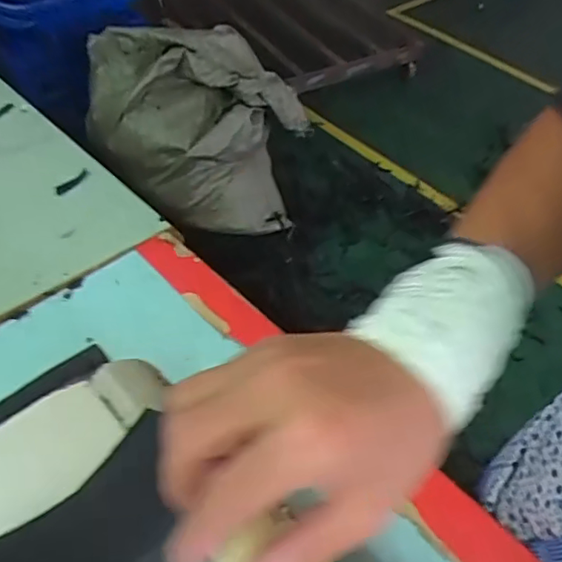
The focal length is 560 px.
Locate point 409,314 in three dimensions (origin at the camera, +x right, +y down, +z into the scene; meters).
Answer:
(0.057, 0.015, 0.245)

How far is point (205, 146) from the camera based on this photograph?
1533mm

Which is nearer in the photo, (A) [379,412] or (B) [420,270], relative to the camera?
(A) [379,412]

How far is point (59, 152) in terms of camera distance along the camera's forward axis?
0.70 m

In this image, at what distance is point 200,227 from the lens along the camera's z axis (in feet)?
5.37

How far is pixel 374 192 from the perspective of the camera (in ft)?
6.06

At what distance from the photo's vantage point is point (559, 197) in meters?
0.28

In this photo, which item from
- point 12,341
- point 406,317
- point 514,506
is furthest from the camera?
point 12,341

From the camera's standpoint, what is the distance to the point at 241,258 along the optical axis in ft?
5.23

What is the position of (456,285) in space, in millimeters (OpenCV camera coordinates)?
(79, 2, 250)

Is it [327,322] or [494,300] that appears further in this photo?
[327,322]

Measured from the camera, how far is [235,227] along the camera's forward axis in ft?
5.42

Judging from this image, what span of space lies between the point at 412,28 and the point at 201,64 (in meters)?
1.41

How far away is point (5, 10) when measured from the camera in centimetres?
150.4

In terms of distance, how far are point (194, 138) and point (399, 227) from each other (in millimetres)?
691

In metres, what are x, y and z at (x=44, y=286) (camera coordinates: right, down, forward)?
(-0.238, 0.006, 0.559)

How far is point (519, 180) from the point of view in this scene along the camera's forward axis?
297mm

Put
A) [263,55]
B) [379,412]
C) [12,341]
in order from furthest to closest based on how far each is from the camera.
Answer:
[263,55] > [12,341] > [379,412]

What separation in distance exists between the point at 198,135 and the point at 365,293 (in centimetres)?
63.9

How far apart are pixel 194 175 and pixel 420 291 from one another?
138.8 cm

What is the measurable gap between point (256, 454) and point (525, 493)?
11.85 inches

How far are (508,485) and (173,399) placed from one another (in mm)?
339

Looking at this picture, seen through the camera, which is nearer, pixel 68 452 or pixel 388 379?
pixel 388 379
